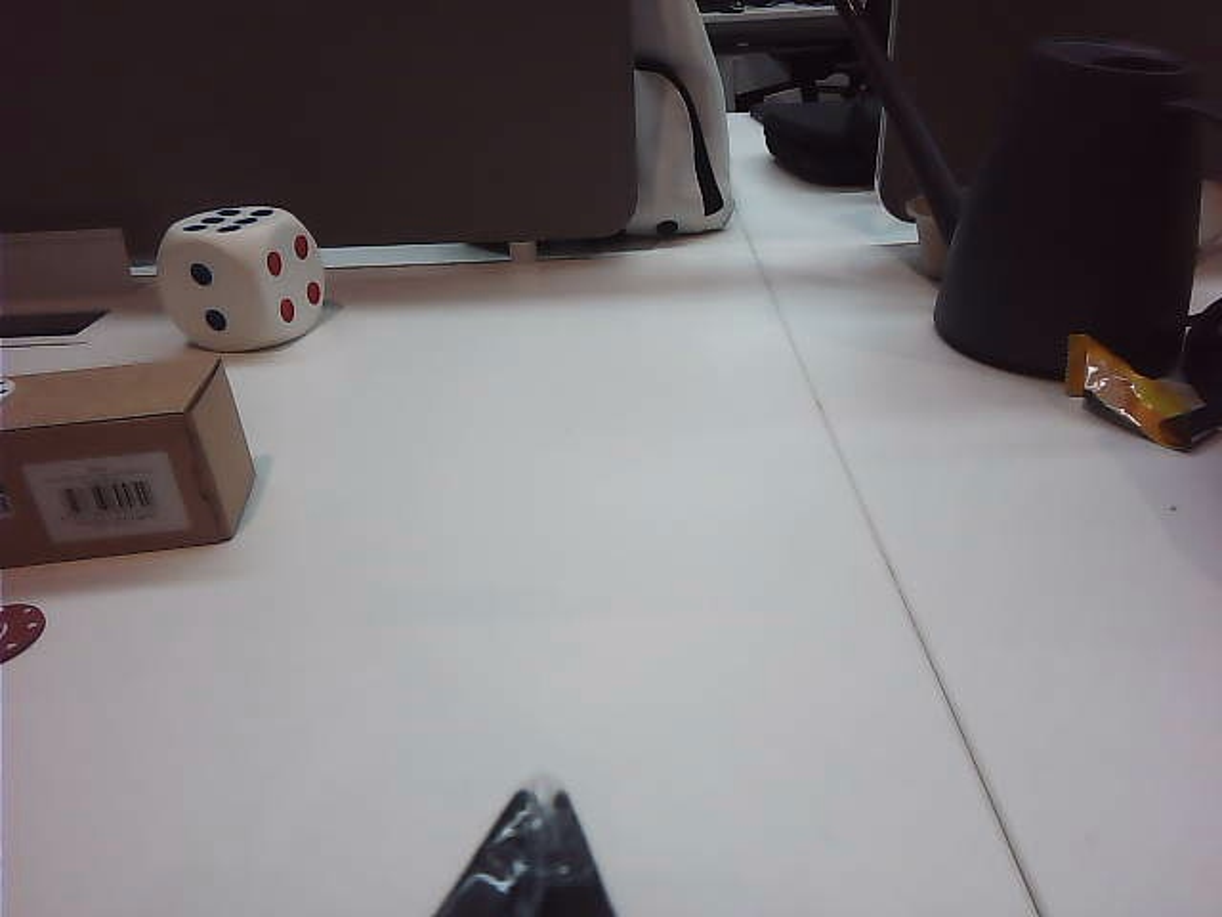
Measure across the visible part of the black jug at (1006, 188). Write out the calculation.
Real size ≈ 17.0 cm
Endpoints: (979, 360), (1027, 56)
Size in pixels = √((1027 − 979)² + (360 − 56)²) = 308 px
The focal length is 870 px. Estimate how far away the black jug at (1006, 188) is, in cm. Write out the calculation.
Depth = focal length × real size / size in pixels = 870 × 17.0 / 308 = 48.0 cm
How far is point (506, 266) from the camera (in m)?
0.744
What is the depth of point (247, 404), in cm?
53.0
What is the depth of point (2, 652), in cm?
33.9
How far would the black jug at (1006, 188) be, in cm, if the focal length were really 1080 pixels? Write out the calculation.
Depth = focal length × real size / size in pixels = 1080 × 17.0 / 308 = 59.6 cm
